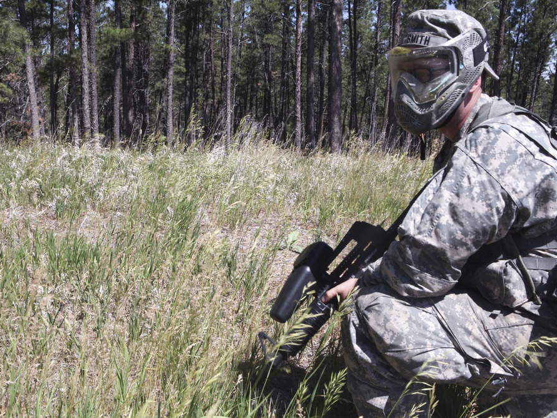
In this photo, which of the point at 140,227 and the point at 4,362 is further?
the point at 140,227

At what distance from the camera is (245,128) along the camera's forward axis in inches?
223

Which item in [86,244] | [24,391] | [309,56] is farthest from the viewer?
[309,56]

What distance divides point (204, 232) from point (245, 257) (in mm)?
683

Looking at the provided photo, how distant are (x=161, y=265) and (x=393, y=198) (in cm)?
273

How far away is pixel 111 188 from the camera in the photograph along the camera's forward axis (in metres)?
3.48

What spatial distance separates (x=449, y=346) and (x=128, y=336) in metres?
1.27

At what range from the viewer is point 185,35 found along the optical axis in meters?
30.3

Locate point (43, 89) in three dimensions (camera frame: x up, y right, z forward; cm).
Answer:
(791, -1562, 3052)

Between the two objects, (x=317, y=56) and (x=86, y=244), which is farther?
(x=317, y=56)

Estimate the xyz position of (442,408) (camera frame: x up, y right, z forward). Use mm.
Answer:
(-899, 740, 2080)

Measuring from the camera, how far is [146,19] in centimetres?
1835

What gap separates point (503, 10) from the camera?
1566cm

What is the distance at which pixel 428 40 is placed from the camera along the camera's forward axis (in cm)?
190

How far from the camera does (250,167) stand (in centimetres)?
464

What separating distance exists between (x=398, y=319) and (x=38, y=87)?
29248 millimetres

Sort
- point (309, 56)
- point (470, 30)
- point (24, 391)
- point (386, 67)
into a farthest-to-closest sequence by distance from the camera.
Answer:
point (386, 67)
point (309, 56)
point (470, 30)
point (24, 391)

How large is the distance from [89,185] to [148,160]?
117 cm

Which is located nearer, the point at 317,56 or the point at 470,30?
the point at 470,30

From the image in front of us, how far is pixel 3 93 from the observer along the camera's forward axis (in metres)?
21.1

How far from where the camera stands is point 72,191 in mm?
3643

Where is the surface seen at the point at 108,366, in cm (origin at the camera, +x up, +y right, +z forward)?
(-60, -64, 174)

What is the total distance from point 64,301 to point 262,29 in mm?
31138
